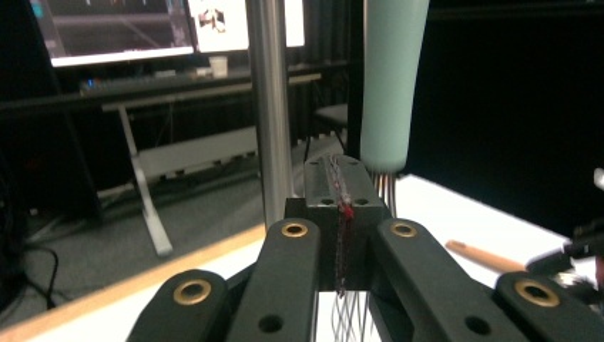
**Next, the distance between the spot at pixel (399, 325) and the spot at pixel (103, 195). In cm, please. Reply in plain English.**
They're about 219 cm apart.

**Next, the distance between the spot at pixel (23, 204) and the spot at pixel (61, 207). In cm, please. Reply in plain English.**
They're about 29 cm apart.

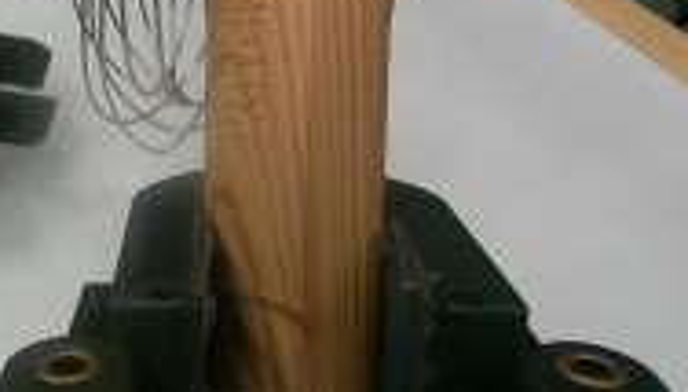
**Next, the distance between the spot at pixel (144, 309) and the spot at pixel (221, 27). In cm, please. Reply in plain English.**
They're about 4 cm apart.

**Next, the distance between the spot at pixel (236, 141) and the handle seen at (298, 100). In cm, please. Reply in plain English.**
They're about 1 cm apart.

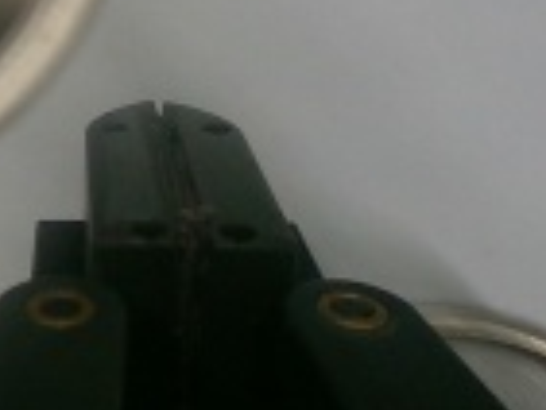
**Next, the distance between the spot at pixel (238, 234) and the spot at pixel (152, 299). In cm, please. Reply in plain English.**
They're about 1 cm apart.

